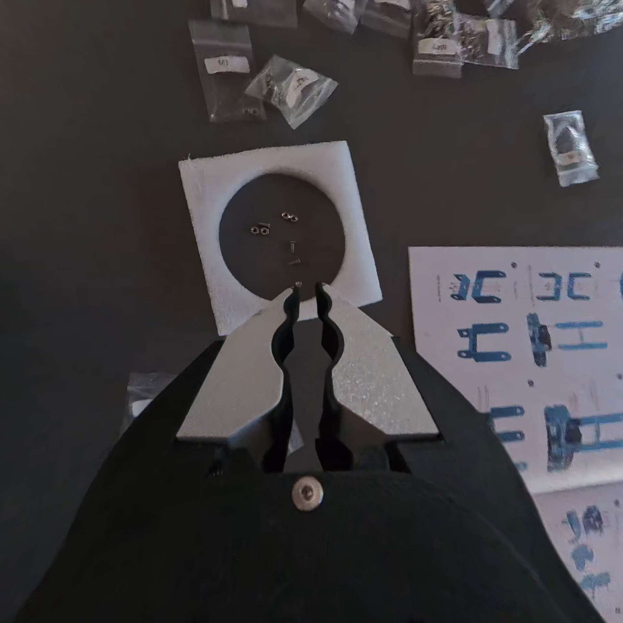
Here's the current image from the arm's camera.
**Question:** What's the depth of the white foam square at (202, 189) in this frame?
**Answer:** ~6.7 inches

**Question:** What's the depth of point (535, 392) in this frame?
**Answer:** ~8.2 inches

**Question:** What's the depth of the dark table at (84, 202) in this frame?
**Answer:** ~6.7 inches

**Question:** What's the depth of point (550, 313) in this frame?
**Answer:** ~8.7 inches

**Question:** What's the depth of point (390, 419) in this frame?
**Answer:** ~2.7 inches

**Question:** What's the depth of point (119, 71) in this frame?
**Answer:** ~6.9 inches

